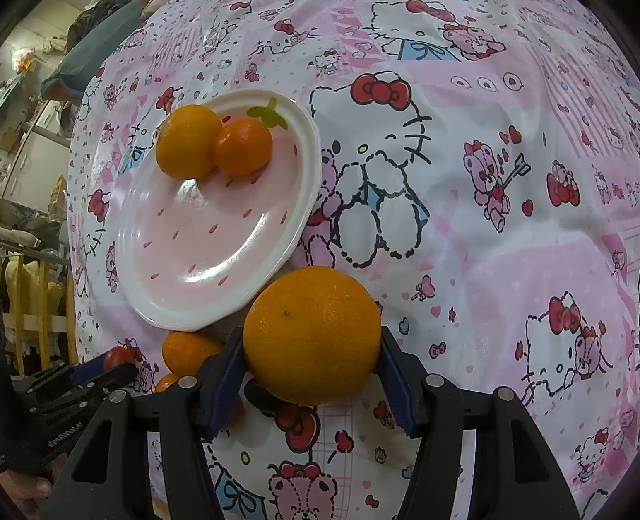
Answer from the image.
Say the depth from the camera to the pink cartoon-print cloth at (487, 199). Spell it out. Twelve centimetres
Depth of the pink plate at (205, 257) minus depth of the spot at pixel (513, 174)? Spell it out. Six centimetres
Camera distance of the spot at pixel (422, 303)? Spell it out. Twelve centimetres
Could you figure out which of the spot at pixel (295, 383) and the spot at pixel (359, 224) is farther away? The spot at pixel (359, 224)
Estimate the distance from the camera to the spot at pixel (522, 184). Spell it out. Eleven centimetres
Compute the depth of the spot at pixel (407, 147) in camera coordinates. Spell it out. Thirteen centimetres
